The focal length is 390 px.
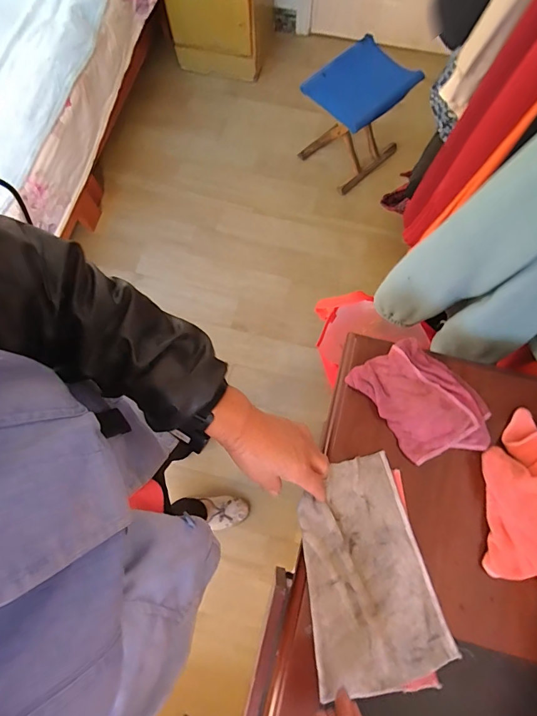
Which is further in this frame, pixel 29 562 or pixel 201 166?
pixel 201 166

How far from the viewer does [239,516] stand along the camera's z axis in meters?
1.16

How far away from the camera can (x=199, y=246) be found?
1.49m

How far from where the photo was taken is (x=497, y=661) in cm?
44.4

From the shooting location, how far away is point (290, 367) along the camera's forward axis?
1327 millimetres

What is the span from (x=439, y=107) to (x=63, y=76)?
1.07 meters

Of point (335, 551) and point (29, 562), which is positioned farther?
point (335, 551)

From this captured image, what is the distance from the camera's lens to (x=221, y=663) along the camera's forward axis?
3.362ft

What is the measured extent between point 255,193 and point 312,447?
1.35m

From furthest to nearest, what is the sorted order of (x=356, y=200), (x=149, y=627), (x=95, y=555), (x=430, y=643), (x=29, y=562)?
(x=356, y=200)
(x=430, y=643)
(x=149, y=627)
(x=95, y=555)
(x=29, y=562)

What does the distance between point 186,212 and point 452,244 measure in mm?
1305

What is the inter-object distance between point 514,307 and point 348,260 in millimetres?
1003

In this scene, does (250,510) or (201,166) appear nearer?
(250,510)

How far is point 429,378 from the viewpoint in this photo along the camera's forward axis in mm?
508

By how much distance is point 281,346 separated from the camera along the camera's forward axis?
4.330 feet

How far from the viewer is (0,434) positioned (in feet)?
0.74

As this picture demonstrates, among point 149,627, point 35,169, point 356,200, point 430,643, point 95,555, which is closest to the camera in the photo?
point 95,555

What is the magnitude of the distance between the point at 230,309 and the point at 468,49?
3.271ft

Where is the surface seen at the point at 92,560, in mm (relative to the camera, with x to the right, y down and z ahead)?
(-107, 122, 235)

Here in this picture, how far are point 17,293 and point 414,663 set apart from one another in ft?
1.74

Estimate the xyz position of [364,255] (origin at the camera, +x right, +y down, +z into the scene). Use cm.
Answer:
(35.9, -38.2, 144.8)

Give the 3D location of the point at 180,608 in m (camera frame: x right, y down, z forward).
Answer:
(-0.085, 0.243, 0.375)

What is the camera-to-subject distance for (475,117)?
2.029 ft
